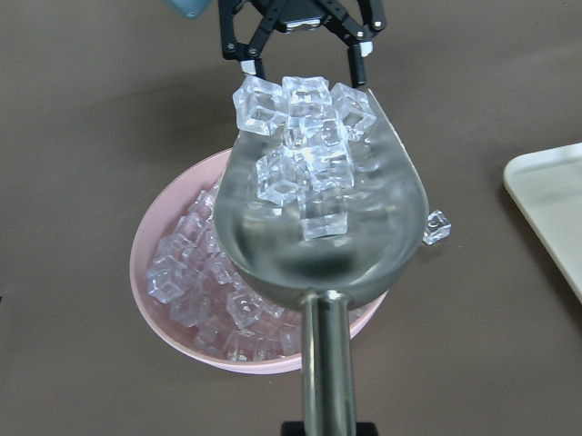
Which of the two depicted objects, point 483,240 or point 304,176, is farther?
point 483,240

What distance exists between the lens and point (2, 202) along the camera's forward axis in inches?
19.83

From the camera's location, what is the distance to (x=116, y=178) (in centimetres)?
50.3

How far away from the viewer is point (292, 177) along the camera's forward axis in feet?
0.624

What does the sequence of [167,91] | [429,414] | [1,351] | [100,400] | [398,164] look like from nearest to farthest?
[398,164] < [429,414] < [100,400] < [1,351] < [167,91]

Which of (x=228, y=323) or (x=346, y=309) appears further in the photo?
(x=228, y=323)

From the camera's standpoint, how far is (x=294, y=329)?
0.322m

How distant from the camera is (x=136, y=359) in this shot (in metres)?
0.362

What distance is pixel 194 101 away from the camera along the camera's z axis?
57.9 cm

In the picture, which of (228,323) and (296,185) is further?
(228,323)

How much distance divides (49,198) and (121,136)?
0.387ft

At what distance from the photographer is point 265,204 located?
0.183m

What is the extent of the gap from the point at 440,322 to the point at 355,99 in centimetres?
21.5

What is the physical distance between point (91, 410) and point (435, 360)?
0.279m

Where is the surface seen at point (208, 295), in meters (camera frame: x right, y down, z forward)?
(-0.067, 0.063, 0.335)

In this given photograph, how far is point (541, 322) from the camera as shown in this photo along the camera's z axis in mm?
337

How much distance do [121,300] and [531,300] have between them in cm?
36.4

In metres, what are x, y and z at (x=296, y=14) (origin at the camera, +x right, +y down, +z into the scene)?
(0.004, -0.167, 0.348)

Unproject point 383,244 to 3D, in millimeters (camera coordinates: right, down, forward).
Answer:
(36, 11, 166)

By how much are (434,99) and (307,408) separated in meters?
0.470

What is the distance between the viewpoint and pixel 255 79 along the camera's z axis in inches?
8.81

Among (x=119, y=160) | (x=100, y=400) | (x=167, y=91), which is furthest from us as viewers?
(x=167, y=91)

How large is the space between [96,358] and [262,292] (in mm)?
270
